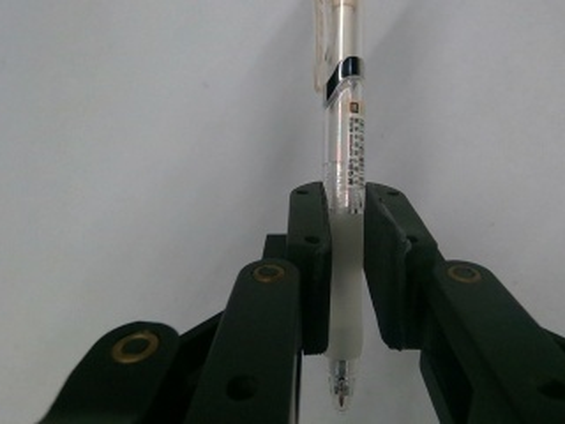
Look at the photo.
### Next: the spot at <341, 371> or the spot at <115, 36>, which is closer to the camera? Answer in JSON.
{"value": "spot at <341, 371>"}

### Verify: the spot at <408, 145> has smaller depth from the camera than the spot at <143, 23>. Answer in JSON.
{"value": true}

### Find the distance between the spot at <168, 267> and the camera. I need it in cm. Roughly is fine. Answer in JSON.
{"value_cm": 16}

### Calculate the distance from the spot at <143, 23> to the spot at <408, 145>. I need it in cm. Roughly is fine. Answer in JSON.
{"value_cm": 13}

### Check the photo: how much farther is the spot at <129, 264> than the spot at <539, 331>? I need it in cm. Roughly is fine. Answer in JSON.
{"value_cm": 11}

### The spot at <341, 371> and the spot at <168, 267>: distance? I need it in cm. Roughly is fine. Answer in JSON.
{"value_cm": 9}

